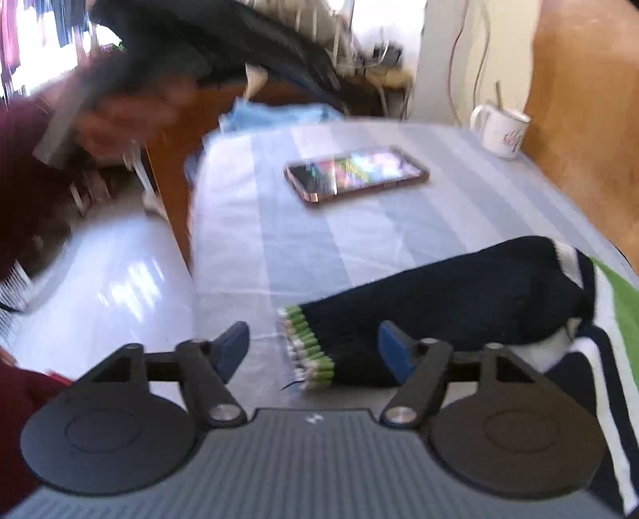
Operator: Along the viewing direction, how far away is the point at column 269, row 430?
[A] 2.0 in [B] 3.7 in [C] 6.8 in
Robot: A
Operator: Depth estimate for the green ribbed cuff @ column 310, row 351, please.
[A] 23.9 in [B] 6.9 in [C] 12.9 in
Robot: B
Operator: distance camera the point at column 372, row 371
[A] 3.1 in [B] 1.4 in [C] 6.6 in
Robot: C
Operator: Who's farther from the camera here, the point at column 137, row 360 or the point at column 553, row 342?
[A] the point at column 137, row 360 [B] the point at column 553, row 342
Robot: B
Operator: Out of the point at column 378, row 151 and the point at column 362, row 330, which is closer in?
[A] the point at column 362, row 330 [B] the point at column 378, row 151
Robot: A
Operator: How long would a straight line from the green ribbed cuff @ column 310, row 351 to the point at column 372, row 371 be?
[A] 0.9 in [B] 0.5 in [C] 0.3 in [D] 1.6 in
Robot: D
